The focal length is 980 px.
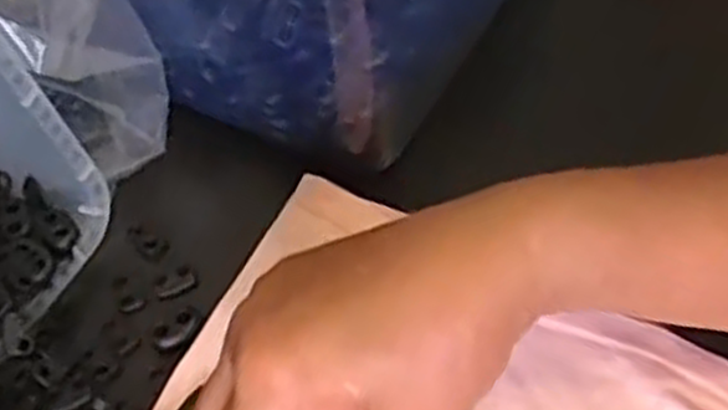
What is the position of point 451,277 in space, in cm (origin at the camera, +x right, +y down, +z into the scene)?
(2.5, 2.1, 27.7)

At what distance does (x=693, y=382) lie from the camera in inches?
13.84

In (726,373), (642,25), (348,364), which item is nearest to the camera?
(348,364)

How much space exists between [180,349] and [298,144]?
0.11 meters

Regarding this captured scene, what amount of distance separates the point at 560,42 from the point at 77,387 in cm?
39.0

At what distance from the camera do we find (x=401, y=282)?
0.28 meters

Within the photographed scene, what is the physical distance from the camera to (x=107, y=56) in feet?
1.28

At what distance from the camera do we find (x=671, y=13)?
0.59 meters

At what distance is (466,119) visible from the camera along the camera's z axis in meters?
0.68

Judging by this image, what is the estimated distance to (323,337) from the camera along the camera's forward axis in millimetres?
271

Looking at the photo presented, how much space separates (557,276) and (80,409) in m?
0.19

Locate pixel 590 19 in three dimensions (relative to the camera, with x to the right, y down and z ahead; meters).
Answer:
(0.141, -0.115, 0.612)

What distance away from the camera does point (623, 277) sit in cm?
29.0

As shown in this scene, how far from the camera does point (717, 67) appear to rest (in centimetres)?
60.6

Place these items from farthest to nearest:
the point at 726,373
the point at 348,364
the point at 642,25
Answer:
the point at 642,25 > the point at 726,373 > the point at 348,364

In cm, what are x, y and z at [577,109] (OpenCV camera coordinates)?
(14.3, -6.4, 65.8)

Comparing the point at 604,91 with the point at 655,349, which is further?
the point at 604,91

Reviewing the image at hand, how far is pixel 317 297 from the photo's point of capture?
282mm

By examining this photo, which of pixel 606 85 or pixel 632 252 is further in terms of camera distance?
pixel 606 85

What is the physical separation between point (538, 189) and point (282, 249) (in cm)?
12.6

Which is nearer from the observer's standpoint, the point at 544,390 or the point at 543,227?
the point at 543,227

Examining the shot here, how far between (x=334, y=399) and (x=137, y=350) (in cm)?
13.7

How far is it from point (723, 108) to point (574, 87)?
0.307ft
